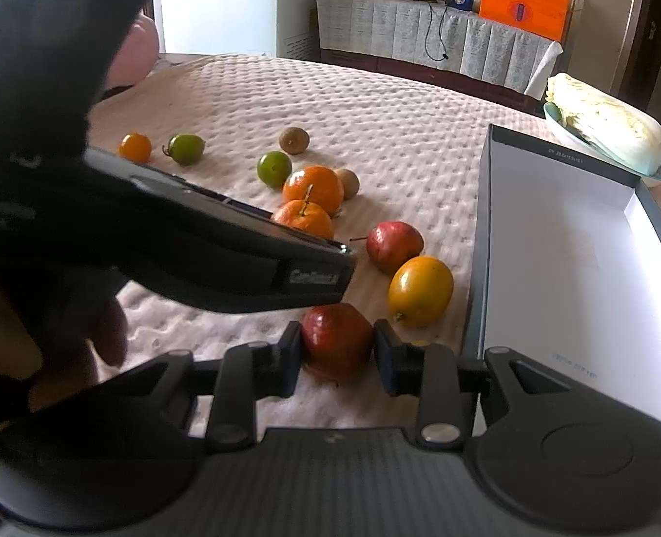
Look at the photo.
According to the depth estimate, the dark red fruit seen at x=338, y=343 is 5 inches from the camera.
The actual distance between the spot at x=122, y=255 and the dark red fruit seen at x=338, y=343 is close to 3 inches.
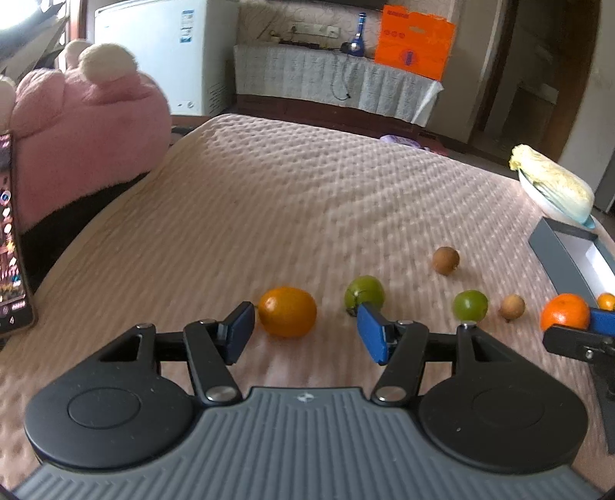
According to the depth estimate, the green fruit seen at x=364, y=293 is 7 inches from the camera.
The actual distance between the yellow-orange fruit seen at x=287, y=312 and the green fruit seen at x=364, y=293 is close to 2 inches.
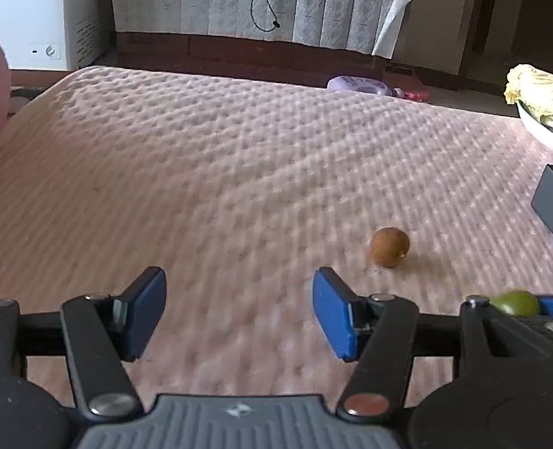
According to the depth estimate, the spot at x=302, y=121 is 16 inches from the camera.
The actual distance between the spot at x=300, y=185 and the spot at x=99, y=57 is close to 72 inches.
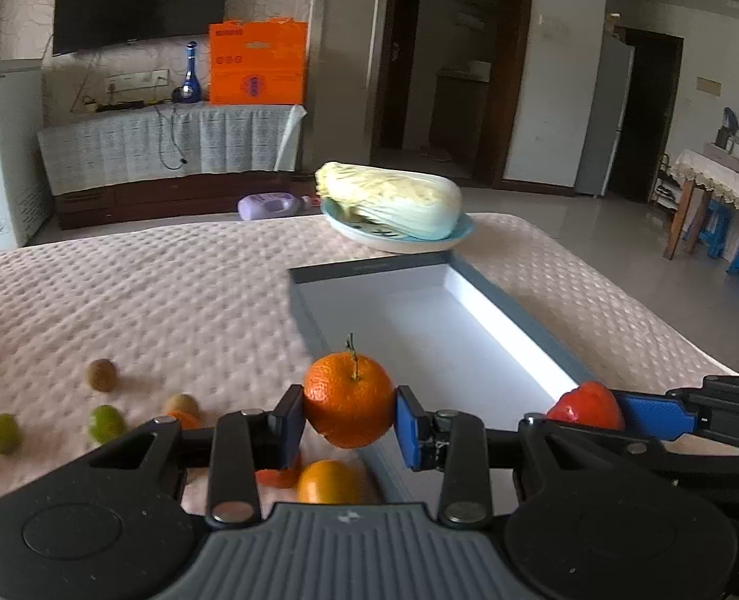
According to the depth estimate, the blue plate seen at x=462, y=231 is 20 inches from the camera.
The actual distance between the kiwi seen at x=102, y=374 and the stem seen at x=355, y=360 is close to 8 inches.
